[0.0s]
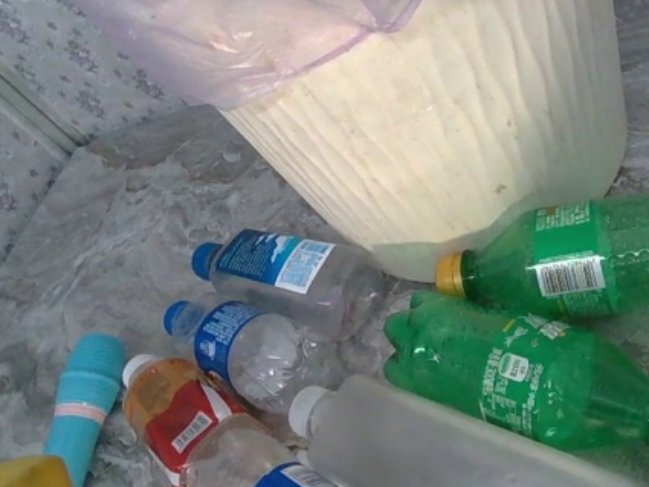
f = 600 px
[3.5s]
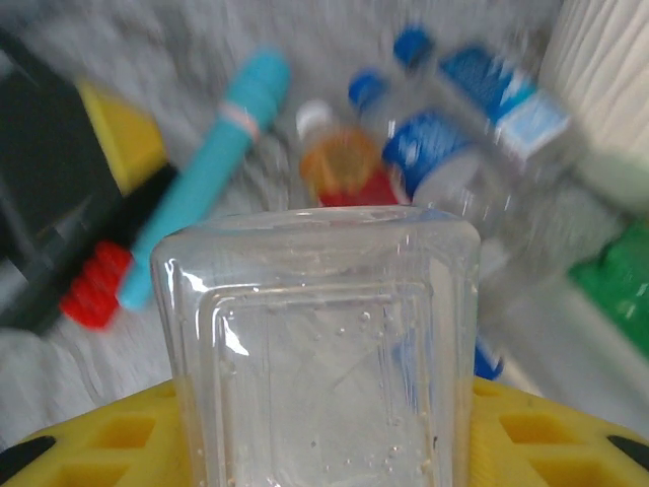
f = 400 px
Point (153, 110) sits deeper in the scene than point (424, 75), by 3.9 inches.
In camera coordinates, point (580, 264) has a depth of 9.3 inches.
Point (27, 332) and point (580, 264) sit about 15.6 inches from each other.
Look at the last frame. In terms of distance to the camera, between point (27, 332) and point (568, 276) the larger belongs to point (27, 332).
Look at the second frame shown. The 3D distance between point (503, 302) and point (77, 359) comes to 12.8 inches.
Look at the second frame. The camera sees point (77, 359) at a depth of 12.3 inches.
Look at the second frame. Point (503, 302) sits 10.7 inches from the camera.
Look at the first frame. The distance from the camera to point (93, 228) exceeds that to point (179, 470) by 14.1 inches.
